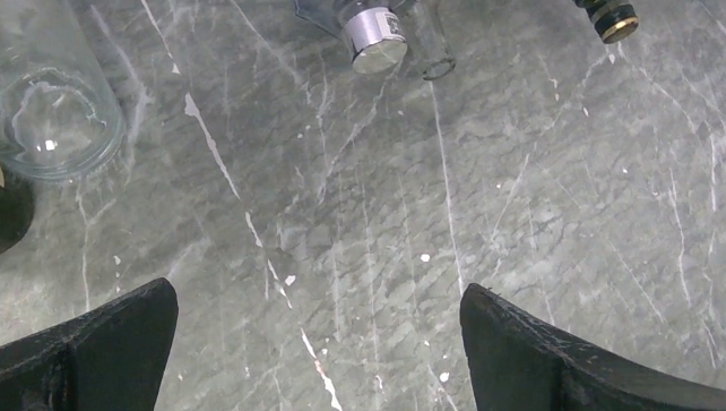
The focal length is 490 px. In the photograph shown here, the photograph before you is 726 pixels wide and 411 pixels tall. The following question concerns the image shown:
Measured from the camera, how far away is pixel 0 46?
24.3 centimetres

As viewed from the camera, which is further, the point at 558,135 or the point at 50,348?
the point at 558,135

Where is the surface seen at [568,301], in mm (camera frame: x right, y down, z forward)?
(175, 83, 422)

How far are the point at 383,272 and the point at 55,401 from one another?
1.060 feet

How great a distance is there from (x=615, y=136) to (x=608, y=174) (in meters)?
0.04

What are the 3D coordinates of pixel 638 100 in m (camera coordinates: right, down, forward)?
(0.275, -0.105, 0.507)

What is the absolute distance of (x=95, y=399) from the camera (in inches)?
3.61

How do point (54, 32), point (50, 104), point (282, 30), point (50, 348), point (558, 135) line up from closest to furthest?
point (50, 348) < point (54, 32) < point (50, 104) < point (282, 30) < point (558, 135)

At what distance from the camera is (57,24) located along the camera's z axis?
0.894ft

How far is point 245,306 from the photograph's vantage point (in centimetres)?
36.1

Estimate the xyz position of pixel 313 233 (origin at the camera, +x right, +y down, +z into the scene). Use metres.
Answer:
(-0.040, 0.023, 0.390)

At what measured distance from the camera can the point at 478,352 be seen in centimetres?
12.9

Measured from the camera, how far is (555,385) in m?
0.09

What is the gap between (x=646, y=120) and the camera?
502 mm

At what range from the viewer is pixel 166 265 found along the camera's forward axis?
356 millimetres

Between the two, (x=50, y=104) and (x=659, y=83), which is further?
(x=659, y=83)

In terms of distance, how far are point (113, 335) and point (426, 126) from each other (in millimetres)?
373

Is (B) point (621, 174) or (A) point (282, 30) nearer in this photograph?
(A) point (282, 30)

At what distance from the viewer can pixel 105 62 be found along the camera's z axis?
39.4cm

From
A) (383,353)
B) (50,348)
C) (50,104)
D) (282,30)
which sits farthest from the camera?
(282,30)

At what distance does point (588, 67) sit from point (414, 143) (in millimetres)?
211

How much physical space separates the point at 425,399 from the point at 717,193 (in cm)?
36.0

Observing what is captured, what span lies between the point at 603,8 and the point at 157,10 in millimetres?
368
